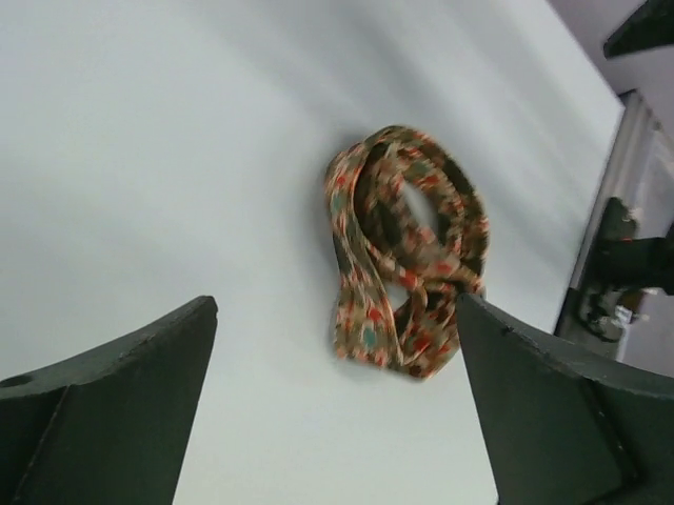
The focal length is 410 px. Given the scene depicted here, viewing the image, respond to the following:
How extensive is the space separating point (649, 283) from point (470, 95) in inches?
12.38

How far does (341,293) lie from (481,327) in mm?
219

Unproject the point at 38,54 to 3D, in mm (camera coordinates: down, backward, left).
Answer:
(-125, -256, 184)

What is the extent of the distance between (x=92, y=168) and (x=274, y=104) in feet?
0.473

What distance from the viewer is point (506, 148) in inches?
18.79

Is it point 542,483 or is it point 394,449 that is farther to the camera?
point 394,449

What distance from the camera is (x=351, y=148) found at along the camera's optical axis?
332 millimetres

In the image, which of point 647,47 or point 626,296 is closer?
point 647,47

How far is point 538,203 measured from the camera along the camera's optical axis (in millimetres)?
498

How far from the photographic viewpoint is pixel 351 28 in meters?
0.380

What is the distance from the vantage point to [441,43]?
17.35 inches

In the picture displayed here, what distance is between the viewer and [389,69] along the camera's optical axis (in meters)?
0.398

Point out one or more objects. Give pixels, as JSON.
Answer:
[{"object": "tie", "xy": [405, 253]}]

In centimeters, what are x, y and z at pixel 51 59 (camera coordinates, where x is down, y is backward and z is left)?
(-12.3, -25.9, 17.9)

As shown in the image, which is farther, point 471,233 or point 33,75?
point 471,233

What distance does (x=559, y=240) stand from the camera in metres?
0.514

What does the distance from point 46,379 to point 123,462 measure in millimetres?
25

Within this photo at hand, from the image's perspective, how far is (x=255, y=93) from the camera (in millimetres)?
325
